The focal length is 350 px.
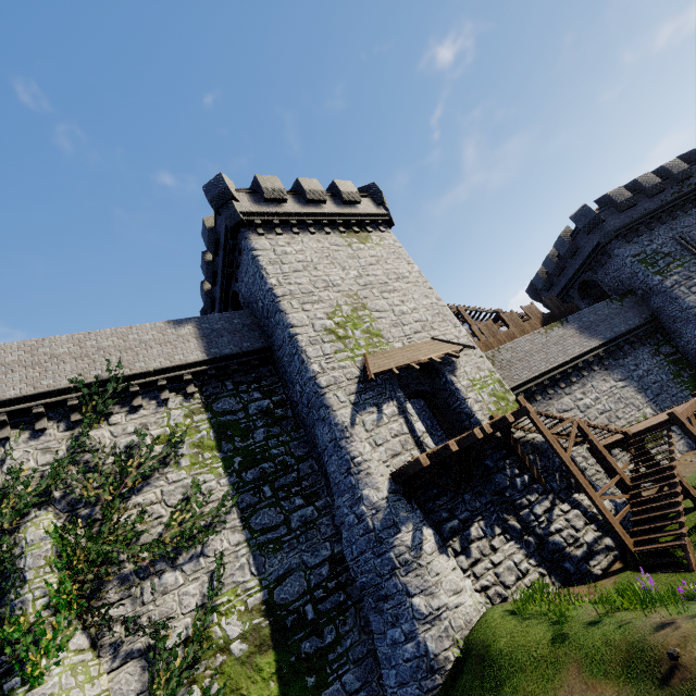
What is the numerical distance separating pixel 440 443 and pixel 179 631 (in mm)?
14421

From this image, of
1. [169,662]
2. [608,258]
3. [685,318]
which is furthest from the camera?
[608,258]

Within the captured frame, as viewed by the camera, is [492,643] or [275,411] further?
[275,411]

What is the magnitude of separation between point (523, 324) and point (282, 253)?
54.7 ft

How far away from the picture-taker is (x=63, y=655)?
357 inches

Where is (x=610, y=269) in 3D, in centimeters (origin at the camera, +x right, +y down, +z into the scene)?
(1998, -600, 2647)

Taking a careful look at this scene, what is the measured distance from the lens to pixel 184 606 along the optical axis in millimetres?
11008

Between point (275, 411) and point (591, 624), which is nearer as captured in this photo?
point (591, 624)

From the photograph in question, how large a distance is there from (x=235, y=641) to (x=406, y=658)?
5320 mm

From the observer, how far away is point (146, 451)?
12.8 metres

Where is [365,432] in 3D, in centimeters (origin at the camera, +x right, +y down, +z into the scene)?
(69, 324, 1338)

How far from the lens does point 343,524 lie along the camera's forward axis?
1248 cm

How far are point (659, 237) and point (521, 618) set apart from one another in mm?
28117

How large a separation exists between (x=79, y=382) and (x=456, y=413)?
15.7 meters

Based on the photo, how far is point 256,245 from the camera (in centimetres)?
1747

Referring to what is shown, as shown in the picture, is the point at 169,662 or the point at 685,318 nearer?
the point at 169,662

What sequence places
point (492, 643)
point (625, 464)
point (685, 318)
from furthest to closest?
point (685, 318), point (625, 464), point (492, 643)

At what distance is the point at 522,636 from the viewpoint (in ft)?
28.2

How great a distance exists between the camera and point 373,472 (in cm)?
1233

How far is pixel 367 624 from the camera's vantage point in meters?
12.3

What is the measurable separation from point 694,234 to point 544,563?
2653cm

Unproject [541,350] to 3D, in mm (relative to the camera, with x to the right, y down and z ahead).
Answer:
(12151, 171, 21906)

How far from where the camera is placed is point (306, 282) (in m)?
17.1
